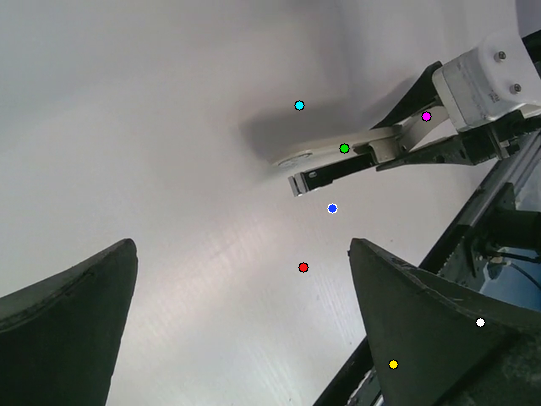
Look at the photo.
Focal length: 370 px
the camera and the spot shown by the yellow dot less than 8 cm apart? no
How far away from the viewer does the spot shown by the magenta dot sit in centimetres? About 33.1 cm.
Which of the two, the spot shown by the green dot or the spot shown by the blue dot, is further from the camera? Farther: the spot shown by the blue dot
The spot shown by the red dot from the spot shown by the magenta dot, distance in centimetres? Best guess: 17.4 cm.
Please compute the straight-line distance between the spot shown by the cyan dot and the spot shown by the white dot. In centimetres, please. I get 28.1 cm.
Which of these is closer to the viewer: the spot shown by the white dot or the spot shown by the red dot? the spot shown by the white dot
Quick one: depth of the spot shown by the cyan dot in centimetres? About 32.8 cm from the camera.
